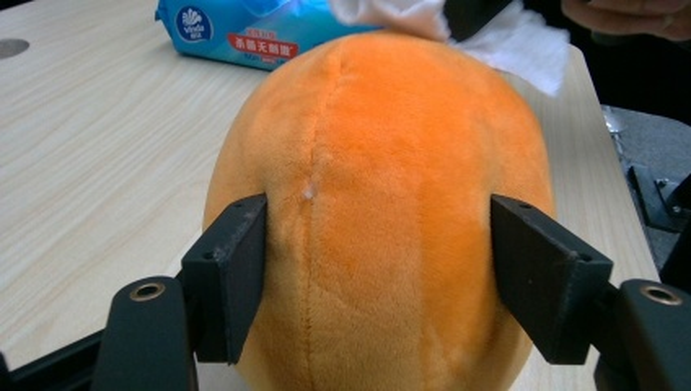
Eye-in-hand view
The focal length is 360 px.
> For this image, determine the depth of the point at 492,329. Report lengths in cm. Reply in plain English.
The point at 492,329 sits 8.4 cm from the camera.
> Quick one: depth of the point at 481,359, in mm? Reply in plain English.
The distance from the camera to the point at 481,359 is 82 mm.
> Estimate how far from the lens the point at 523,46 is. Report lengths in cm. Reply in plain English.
Looking through the camera, the point at 523,46 is about 13.8 cm away.
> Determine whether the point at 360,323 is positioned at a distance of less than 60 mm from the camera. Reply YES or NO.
NO.
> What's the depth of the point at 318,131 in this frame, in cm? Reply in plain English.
The distance from the camera to the point at 318,131 is 8.3 cm.
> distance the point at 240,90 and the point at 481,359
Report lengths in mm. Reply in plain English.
As the crow flies, the point at 240,90 to the point at 481,359 is 262 mm.
